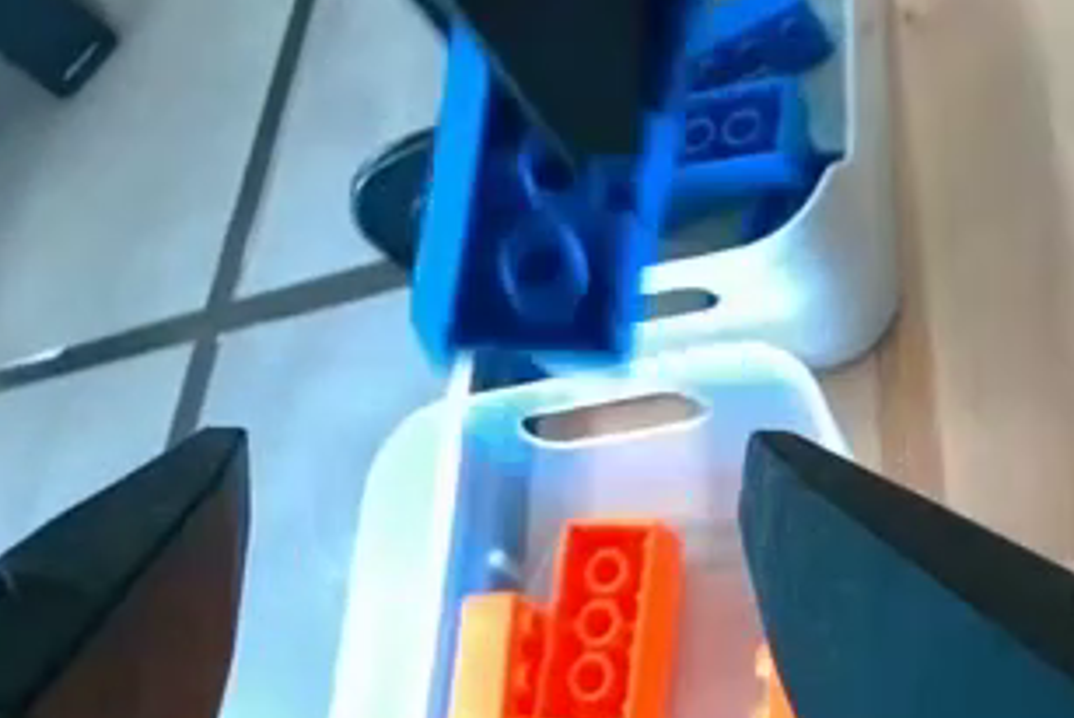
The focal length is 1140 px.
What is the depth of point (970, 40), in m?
0.393
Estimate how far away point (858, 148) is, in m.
0.334
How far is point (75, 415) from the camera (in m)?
2.377
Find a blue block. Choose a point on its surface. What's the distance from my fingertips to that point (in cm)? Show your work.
Where the fingertips would meet: at (518, 490), depth ≈ 11.0 cm
Blue block: at (540, 229), depth ≈ 16.2 cm
Forward = object depth − fingertip depth = 16.2 − 11.0 = 5.2 cm
Right of the fingertips ≈ 0.8 cm
Down from the fingertips ≈ -2.8 cm
Distance = √(forward² + right² + down²) = √(5.2² + 0.8² + (-2.8)²) = 6.0 cm
